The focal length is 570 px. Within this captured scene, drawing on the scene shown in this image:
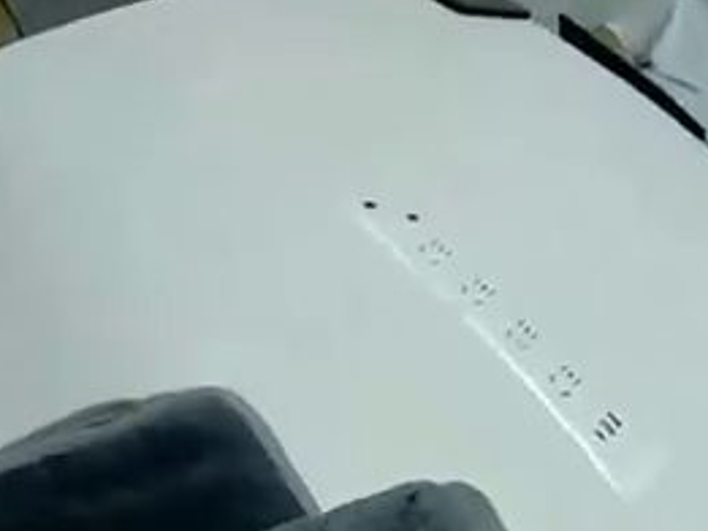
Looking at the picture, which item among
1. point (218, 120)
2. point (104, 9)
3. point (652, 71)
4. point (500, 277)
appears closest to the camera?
point (500, 277)

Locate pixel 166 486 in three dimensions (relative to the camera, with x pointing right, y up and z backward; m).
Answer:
(-0.079, -0.093, -0.219)

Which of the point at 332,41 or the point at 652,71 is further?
the point at 652,71

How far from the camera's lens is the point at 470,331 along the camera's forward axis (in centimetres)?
36.5

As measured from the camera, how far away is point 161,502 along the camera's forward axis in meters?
0.213

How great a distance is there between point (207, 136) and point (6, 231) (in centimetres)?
17.9

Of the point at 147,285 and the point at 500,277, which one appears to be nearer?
the point at 147,285

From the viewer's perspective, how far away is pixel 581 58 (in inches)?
30.98

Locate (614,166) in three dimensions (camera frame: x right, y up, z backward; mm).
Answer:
(280, 122, -569)

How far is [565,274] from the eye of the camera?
426 millimetres

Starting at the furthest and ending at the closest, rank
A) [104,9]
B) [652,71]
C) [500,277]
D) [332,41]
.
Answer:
[104,9] > [652,71] > [332,41] > [500,277]

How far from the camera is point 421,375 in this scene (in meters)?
0.334

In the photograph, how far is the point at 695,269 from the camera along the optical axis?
0.488 metres

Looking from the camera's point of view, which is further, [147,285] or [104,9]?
[104,9]

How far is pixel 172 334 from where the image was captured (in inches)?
12.60

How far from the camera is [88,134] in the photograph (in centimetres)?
44.5

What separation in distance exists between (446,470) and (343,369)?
82mm

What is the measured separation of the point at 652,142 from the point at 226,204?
54.4 cm

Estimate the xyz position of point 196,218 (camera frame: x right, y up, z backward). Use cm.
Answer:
(-10.8, 3.6, -39.0)

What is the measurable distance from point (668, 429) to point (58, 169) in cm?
49.5

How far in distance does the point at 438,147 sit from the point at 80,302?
32.8cm

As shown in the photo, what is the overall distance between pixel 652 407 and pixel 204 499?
31.2 centimetres

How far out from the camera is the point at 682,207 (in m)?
0.559
